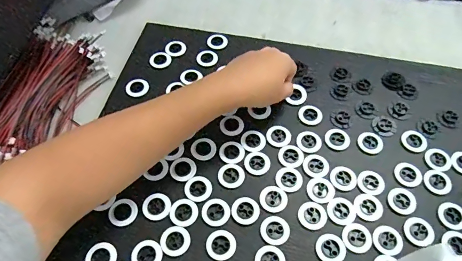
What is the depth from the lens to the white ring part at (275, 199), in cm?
36.4
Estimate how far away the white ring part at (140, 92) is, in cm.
44.5
